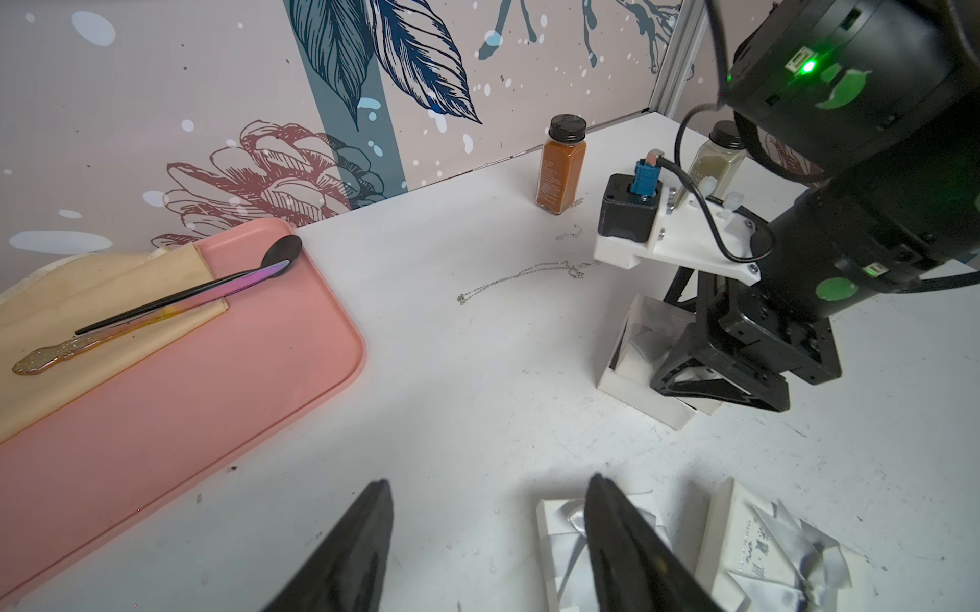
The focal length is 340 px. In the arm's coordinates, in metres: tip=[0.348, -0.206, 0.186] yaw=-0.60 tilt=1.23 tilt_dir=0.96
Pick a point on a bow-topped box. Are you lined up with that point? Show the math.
Bow-topped box: pixel (770, 564)
Going straight down, the gripper lands at: (482, 580)
Offset right in the picture ≈ 0.166 m
Offset up in the picture ≈ 0.003 m
Picture right, in the arm's axes = (cos(yaw), sin(yaw)) = (cos(-0.60), sin(-0.60)) = (0.825, -0.565)
Picture up, in the arm's axes = (-sin(yaw), cos(yaw)) = (0.565, 0.825)
Move = offset right × picture right + offset up × picture up = 0.166 × (0.825, -0.565) + 0.003 × (0.565, 0.825) = (0.139, -0.091) m
New position = tip + move = (0.348, -0.206) + (0.139, -0.091) = (0.487, -0.297) m
Distance to move = √(0.139² + (-0.091)²) = 0.166 m
Lined up (within 0.02 m)? 0.166 ≥ 0.02, so no
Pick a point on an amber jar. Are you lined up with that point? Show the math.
Amber jar: pixel (563, 151)
Going straight down, the gripper lands at: (482, 580)
Offset right in the picture ≈ 0.090 m
Offset up in the picture ≈ 0.367 m
Picture right, in the arm's axes = (cos(yaw), sin(yaw)) = (cos(-0.60), sin(-0.60)) = (0.825, -0.565)
Picture up, in the arm's axes = (-sin(yaw), cos(yaw)) = (0.565, 0.825)
Move = offset right × picture right + offset up × picture up = 0.090 × (0.825, -0.565) + 0.367 × (0.565, 0.825) = (0.282, 0.252) m
New position = tip + move = (0.348, -0.206) + (0.282, 0.252) = (0.630, 0.046) m
Distance to move = √(0.282² + 0.252²) = 0.378 m
Lined up (within 0.02 m)? 0.378 ≥ 0.02, so no
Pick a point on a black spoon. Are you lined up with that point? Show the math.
Black spoon: pixel (287, 247)
Going straight down, the gripper lands at: (482, 580)
Offset right in the picture ≈ -0.222 m
Offset up in the picture ≈ 0.276 m
Picture right, in the arm's axes = (cos(yaw), sin(yaw)) = (cos(-0.60), sin(-0.60)) = (0.825, -0.565)
Picture up, in the arm's axes = (-sin(yaw), cos(yaw)) = (0.565, 0.825)
Move = offset right × picture right + offset up × picture up = -0.222 × (0.825, -0.565) + 0.276 × (0.565, 0.825) = (-0.027, 0.353) m
New position = tip + move = (0.348, -0.206) + (-0.027, 0.353) = (0.321, 0.147) m
Distance to move = √((-0.027)² + 0.353²) = 0.354 m
Lined up (within 0.02 m)? 0.354 ≥ 0.02, so no
